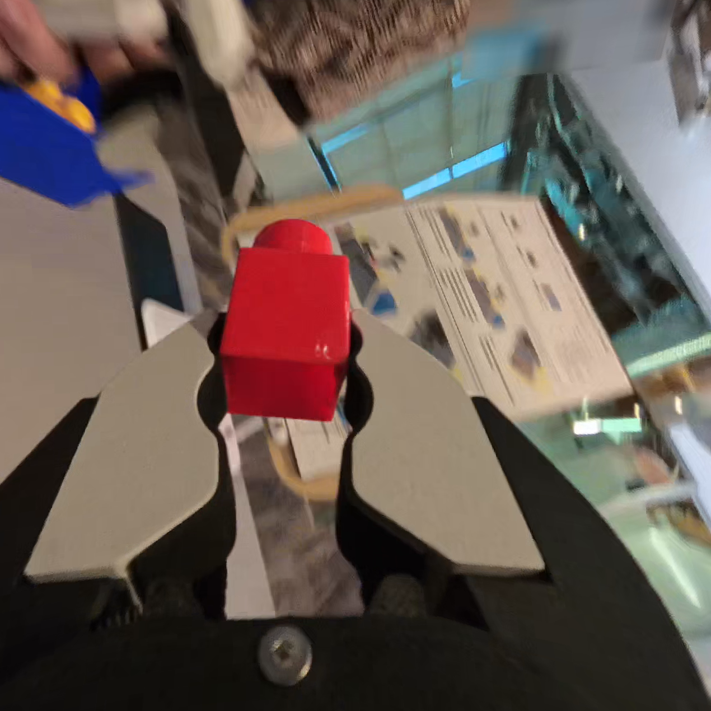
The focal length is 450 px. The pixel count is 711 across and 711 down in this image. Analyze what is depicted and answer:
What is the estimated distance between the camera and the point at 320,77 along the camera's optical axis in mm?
1527

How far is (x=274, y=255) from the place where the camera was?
120 millimetres

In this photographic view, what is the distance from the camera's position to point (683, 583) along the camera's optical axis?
3803mm

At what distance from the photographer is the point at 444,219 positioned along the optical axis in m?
0.56

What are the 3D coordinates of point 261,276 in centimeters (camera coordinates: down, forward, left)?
(-2.1, 11.6, 2.6)

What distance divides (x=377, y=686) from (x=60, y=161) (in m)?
0.47

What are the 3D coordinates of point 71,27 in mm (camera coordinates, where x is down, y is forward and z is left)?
(-127, 155, 110)

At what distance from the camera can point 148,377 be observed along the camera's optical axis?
3.70 inches

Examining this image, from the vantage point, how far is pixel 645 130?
2741mm

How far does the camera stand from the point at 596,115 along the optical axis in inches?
110.90

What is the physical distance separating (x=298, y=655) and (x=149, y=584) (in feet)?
0.08

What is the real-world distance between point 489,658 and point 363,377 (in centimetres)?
5.8

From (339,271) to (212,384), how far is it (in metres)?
0.05

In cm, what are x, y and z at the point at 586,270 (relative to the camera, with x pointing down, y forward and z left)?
(-84.8, 473.9, -216.1)

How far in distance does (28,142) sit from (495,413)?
1.391ft

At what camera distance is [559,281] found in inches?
23.51

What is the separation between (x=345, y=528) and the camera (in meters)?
0.08

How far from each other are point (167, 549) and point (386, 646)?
3.3 centimetres
